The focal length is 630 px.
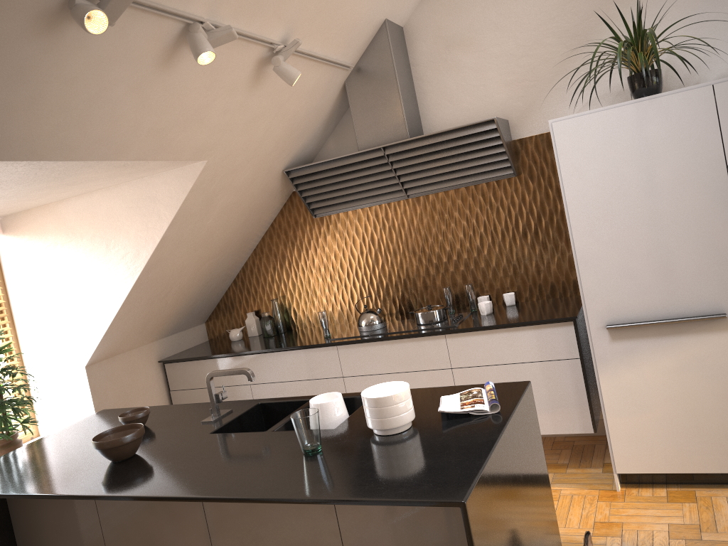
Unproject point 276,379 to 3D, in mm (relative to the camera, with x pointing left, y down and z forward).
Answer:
(613, 929, 4396)

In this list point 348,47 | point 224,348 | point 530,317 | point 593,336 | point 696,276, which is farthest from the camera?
point 224,348

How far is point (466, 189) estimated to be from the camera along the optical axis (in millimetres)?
4281

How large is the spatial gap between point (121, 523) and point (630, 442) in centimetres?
251

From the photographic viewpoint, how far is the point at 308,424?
7.20 feet

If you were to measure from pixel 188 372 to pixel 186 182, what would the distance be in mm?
1704

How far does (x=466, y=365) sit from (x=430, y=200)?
121 centimetres

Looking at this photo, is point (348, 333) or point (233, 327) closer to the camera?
point (348, 333)

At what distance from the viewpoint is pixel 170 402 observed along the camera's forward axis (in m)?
4.86

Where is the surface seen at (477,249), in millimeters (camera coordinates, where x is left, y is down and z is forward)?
(-775, 20, 4306)

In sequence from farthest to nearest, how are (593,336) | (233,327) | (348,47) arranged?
(233,327) → (348,47) → (593,336)

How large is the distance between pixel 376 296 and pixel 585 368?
164 cm

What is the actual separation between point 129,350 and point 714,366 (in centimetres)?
374

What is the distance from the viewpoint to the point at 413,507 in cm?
210

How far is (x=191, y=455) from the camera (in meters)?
2.47

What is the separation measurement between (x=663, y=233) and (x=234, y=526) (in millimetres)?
2382

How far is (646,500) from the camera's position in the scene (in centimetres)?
321

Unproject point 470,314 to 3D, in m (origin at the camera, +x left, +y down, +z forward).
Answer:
(-0.71, 0.45, 4.15)

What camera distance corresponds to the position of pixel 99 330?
413 cm

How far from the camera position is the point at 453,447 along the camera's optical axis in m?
2.03

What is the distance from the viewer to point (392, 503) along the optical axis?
5.72 feet

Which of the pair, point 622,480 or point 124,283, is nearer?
point 622,480

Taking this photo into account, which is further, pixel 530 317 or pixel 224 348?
pixel 224 348
